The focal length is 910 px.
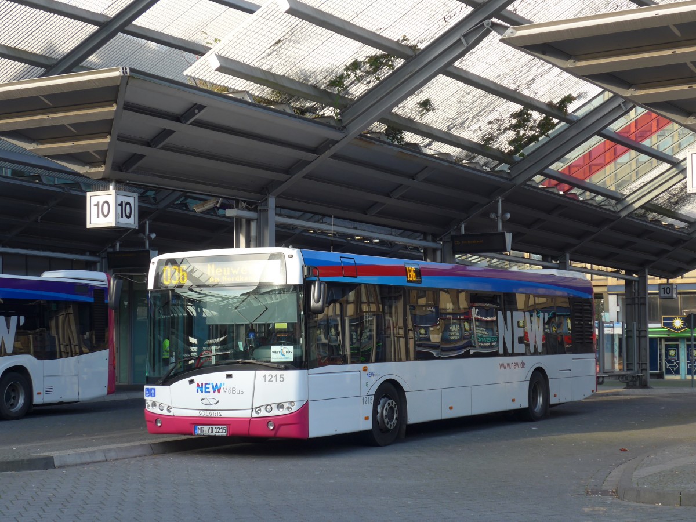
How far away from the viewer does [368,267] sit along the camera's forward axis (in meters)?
13.4

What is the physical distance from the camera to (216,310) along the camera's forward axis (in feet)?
39.8

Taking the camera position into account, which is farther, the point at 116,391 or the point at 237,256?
the point at 116,391

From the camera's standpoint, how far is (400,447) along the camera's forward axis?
13.3m

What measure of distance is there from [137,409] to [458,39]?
10.9m

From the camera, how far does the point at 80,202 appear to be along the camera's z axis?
72.4ft

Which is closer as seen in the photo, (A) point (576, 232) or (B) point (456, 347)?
(B) point (456, 347)

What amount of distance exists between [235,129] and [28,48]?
3608 millimetres

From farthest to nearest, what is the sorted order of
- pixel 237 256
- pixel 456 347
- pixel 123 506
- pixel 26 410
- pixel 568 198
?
1. pixel 568 198
2. pixel 26 410
3. pixel 456 347
4. pixel 237 256
5. pixel 123 506

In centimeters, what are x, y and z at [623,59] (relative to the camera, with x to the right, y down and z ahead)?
(337, -247, 1109)

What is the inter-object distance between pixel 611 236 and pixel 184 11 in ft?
59.2

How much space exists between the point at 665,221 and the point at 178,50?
18507 millimetres

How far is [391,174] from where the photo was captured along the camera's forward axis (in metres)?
19.5

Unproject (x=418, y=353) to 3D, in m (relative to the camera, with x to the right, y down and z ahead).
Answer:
(1.11, 1.46, 14.27)

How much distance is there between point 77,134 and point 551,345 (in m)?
10.1

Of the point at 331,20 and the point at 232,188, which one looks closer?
the point at 331,20

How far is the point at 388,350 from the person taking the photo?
44.5 feet

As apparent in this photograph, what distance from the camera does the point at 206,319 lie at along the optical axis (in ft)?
39.8

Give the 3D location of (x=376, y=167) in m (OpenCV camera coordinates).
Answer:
(0.61, -1.97, 19.12)

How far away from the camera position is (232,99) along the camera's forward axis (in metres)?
14.3

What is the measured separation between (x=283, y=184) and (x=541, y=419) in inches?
273

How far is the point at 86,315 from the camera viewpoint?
766 inches

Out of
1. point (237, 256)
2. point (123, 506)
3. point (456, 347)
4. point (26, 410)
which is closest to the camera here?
point (123, 506)
